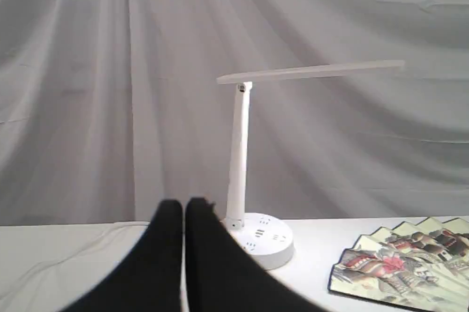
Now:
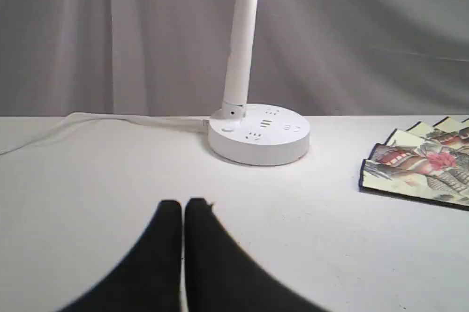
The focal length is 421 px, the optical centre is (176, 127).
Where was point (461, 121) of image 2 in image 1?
[415, 224]
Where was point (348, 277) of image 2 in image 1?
out of view
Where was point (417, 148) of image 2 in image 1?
[376, 252]
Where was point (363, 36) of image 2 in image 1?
[351, 123]
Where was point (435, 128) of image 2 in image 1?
[392, 232]
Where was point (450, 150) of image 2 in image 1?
[400, 255]
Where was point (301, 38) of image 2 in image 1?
[297, 126]
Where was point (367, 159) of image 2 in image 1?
[337, 263]
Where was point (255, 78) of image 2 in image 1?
[259, 160]
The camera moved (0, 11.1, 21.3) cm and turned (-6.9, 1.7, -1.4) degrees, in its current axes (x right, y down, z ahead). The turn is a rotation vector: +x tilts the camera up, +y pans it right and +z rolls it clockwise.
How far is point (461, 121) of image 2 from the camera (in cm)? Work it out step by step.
Match in image 1: (415, 224)
Lens distortion: small
Without the rotation = (415, 224) rotated by (6.9, -1.7, 1.4) degrees = (392, 176)
Parallax in x = 392 − 461 = -69 px
Pixels from centre = 392 − 176 = 216 px
Depth = (focal length × move right − pixels from centre × move ahead) / parallax = (421 × 0 − 216 × 21.3) / (-69) = (0 − 4600.8) / (-69) = -4600.8 / (-69) = 66.7 cm
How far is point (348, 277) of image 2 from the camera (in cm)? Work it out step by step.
Match in image 1: out of view, so can't triangulate
Depth ≈ 38.0 cm
